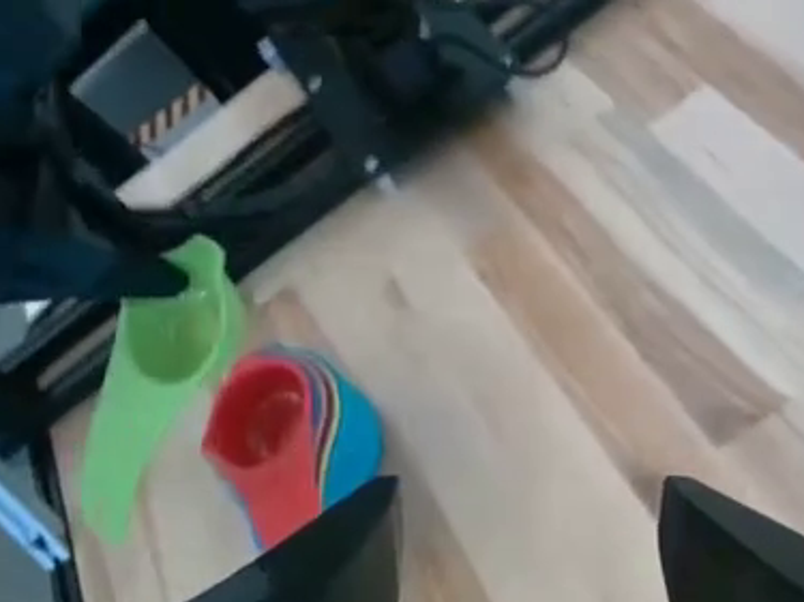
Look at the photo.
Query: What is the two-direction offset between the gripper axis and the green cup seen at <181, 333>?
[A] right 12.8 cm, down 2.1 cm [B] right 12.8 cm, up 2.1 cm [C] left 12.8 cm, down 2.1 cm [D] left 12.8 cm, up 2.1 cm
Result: C
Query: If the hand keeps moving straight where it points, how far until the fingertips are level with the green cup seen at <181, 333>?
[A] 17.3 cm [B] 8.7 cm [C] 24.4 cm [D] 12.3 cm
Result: A
